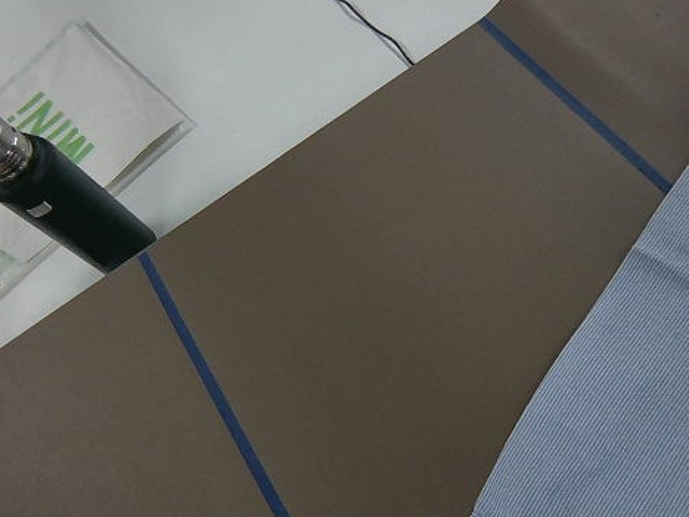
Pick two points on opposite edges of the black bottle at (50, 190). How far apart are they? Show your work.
Physical span ≈ 6.5 cm
Opposite edges: (26, 219), (73, 164)
Span in the image = √((73 − 26)² + (219 − 164)²) = 72 px
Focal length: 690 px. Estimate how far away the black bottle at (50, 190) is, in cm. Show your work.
Distance from the camera = focal length × physical span ÷ span in the image = 690 × 6.5 ÷ 72 = 62.3 cm
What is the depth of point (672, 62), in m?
0.612
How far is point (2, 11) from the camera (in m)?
0.985
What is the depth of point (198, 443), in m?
0.559
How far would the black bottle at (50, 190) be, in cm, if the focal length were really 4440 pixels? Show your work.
Distance from the camera = focal length × physical span ÷ span in the image = 4440 × 6.5 ÷ 72 = 400.8 cm
